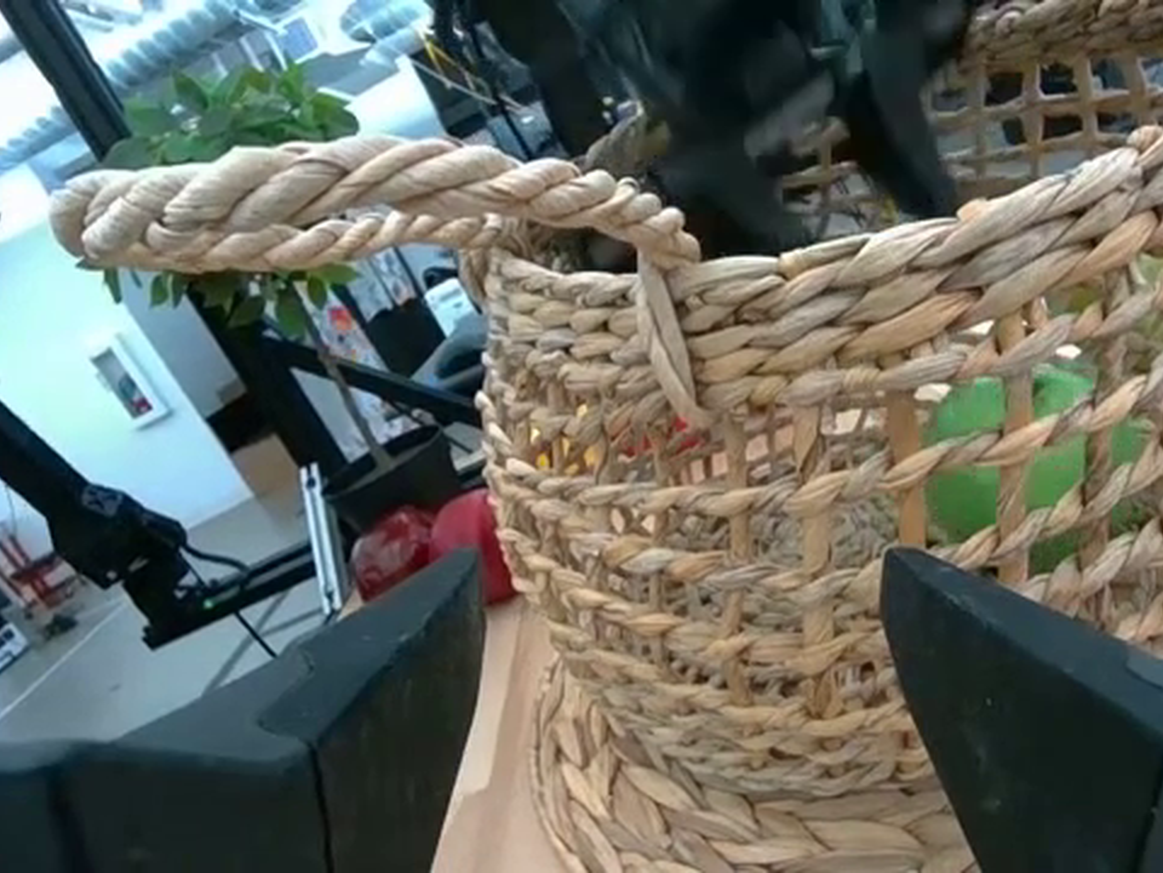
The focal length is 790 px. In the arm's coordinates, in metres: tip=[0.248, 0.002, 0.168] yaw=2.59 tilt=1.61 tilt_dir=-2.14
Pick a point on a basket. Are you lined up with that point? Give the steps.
Basket: pixel (715, 396)
Going straight down, the gripper lands: below the image
Error right in the image: about 0.010 m
Error up in the image: about 0.055 m
Image right, in the arm's axes = (cos(yaw), sin(yaw)) = (cos(2.59), sin(2.59)) = (-0.852, 0.524)
Image up, in the arm's axes = (-sin(yaw), cos(yaw)) = (-0.524, -0.852)
Move = error right * image right + error up * image up = 0.010 * (-0.852, 0.524) + 0.055 * (-0.524, -0.852) = (-0.037, -0.042) m
New position = tip + move = (0.248, 0.002) + (-0.037, -0.042) = (0.211, -0.040) m
Length of the move = sqrt((-0.037)^2 + (-0.042)^2) = 0.056 m
Lined up (within 0.02 m)? 0.056 >= 0.02, so no
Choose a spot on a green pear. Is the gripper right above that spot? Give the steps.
Green pear: pixel (1055, 481)
Going straight down, the gripper lands: below the image
Error right in the image: about 0.065 m
Error up in the image: about 0.052 m
Image right, in the arm's axes = (cos(yaw), sin(yaw)) = (cos(2.59), sin(2.59)) = (-0.852, 0.524)
Image up, in the arm's axes = (-sin(yaw), cos(yaw)) = (-0.524, -0.852)
Move = error right * image right + error up * image up = 0.065 * (-0.852, 0.524) + 0.052 * (-0.524, -0.852) = (-0.083, -0.010) m
New position = tip + move = (0.248, 0.002) + (-0.083, -0.010) = (0.165, -0.008) m
Length of the move = sqrt((-0.083)^2 + (-0.010)^2) = 0.084 m
Lined up (within 0.02 m)? 0.084 >= 0.02, so no
